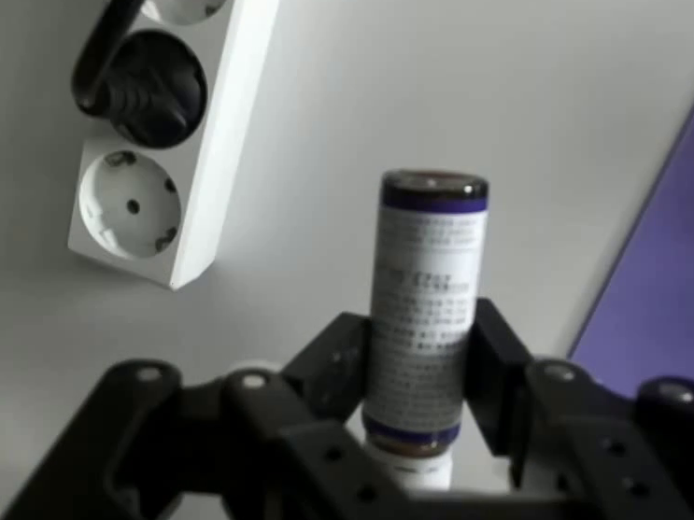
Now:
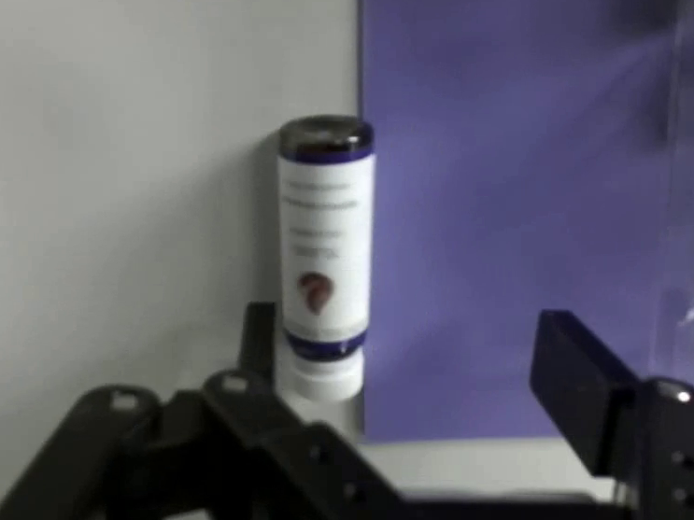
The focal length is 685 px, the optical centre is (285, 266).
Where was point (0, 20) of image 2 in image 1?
[414, 66]
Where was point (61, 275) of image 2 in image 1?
[355, 249]
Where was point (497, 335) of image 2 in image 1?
hidden
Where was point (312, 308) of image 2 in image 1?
moved
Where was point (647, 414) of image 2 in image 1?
on the gripper
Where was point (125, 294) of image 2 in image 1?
hidden
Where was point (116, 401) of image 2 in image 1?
on the gripper
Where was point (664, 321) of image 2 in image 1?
out of view
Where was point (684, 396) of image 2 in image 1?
on the gripper
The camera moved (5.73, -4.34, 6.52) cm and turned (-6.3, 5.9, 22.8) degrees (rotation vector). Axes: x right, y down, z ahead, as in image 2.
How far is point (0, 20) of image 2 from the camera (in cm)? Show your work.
Match in image 1: (414, 66)
Lens distortion: small
Corrected for the turn = (414, 66) rotated by (6.3, -5.9, -22.8) degrees = (243, -37)
Parallax in x = 243 - 0 = 243 px
Pixels from centre = 243 - 285 = -42 px
Depth = (focal length * move right - pixels from centre * move ahead) / parallax = (685 * 5.73 - (-42) * 6.52) / 243 = (3925.05 - (-273.84)) / 243 = 4198.89 / 243 = 17.3 cm
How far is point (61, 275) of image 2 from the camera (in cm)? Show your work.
Match in image 1: (355, 249)
Lens distortion: small
Corrected for the turn = (355, 249) rotated by (6.3, -5.9, -22.8) degrees = (259, 163)
Parallax in x = 259 - 61 = 198 px
Pixels from centre = 259 - 285 = -26 px
Depth = (focal length * move right - pixels from centre * move ahead) / parallax = (685 * 5.73 - (-26) * 6.52) / 198 = (3925.05 - (-169.52)) / 198 = 4094.57 / 198 = 20.7 cm
